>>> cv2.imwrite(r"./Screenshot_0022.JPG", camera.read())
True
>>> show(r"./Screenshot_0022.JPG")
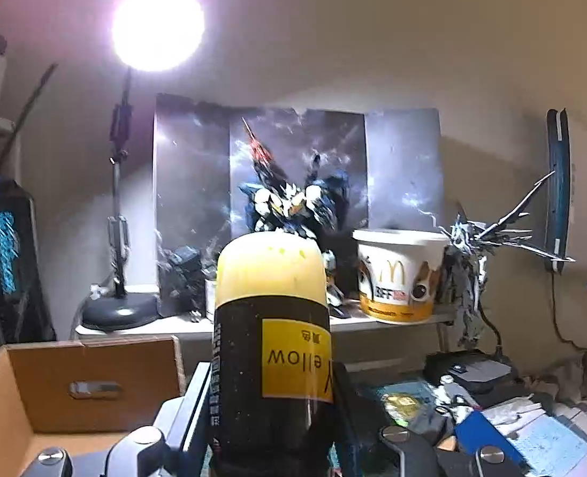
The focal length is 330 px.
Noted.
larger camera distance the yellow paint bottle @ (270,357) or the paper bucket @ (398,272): paper bucket
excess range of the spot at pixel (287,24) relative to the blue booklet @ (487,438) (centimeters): 29.6
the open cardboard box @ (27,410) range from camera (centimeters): 32.3
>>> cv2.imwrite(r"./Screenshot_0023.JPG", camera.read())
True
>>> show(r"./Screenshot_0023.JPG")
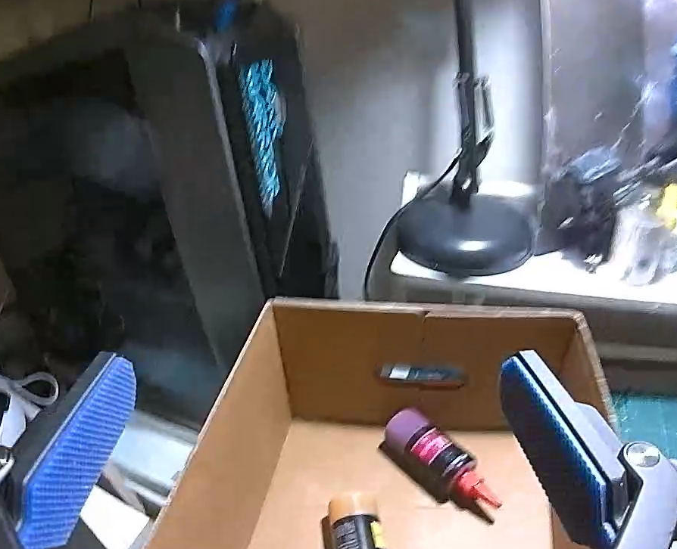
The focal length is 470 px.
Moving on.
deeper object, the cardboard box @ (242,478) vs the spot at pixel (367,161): spot at pixel (367,161)
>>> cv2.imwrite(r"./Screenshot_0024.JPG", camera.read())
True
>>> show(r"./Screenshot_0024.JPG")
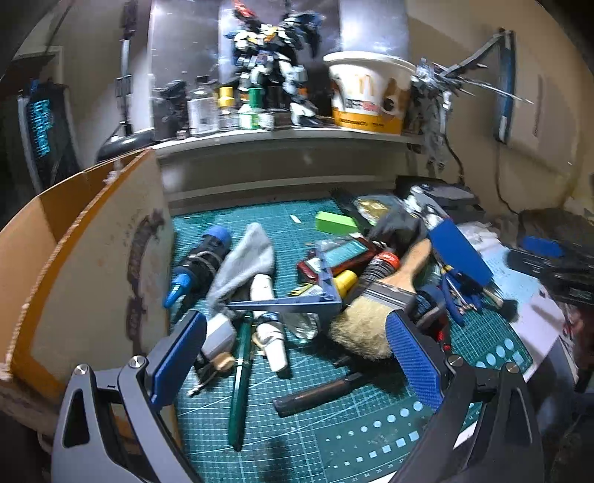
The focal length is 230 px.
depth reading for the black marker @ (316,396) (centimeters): 15.5
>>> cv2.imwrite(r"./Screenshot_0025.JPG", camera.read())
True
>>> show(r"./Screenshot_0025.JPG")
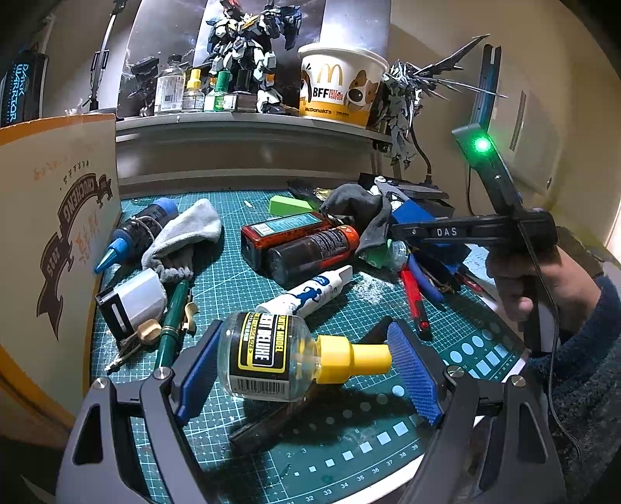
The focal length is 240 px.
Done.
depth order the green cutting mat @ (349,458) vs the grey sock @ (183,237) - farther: grey sock
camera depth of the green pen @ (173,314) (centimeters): 14.9
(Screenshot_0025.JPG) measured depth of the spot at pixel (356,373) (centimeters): 11.0
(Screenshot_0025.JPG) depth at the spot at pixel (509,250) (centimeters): 14.0
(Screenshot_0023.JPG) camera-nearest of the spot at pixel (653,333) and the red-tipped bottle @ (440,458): red-tipped bottle @ (440,458)
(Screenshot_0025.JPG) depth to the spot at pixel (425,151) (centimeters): 68.6
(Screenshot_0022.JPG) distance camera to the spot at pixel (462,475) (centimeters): 5.9
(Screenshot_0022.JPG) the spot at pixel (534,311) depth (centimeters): 85.4
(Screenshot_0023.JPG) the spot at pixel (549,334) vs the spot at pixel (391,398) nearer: spot at pixel (549,334)
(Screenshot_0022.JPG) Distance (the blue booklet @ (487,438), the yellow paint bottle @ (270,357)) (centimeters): 43.4
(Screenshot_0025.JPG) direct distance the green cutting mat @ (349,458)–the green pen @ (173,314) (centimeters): 14.7
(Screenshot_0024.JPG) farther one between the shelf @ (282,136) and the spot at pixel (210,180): spot at pixel (210,180)
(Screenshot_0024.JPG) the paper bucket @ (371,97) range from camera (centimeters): 30.1
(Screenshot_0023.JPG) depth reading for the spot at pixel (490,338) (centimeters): 38.1
